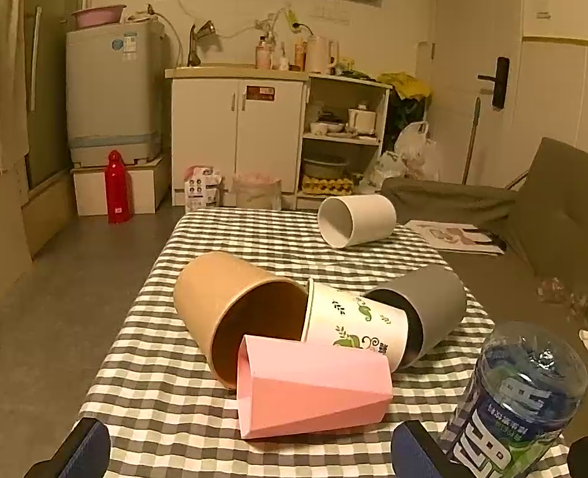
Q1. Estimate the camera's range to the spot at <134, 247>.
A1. 1.63 metres.

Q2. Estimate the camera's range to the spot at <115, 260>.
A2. 1.50 metres.

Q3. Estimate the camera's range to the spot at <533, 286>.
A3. 0.99 metres.

